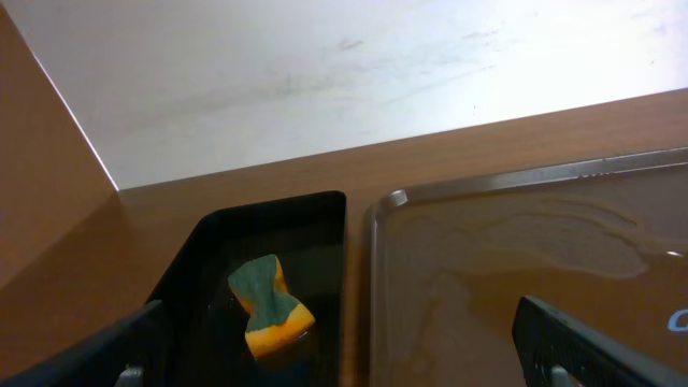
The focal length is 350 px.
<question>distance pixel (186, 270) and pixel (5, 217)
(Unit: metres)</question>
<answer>Roughly 0.383 m.</answer>
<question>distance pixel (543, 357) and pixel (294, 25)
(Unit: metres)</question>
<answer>Roughly 0.566 m.</answer>
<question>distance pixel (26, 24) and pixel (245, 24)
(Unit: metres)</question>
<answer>Roughly 0.371 m.</answer>
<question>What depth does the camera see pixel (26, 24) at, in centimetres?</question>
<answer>Pixel (26, 24) sits about 57.2 cm away.</answer>
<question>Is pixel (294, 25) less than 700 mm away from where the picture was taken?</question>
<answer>yes</answer>
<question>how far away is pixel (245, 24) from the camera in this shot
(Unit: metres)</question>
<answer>Depth: 0.547 m.</answer>
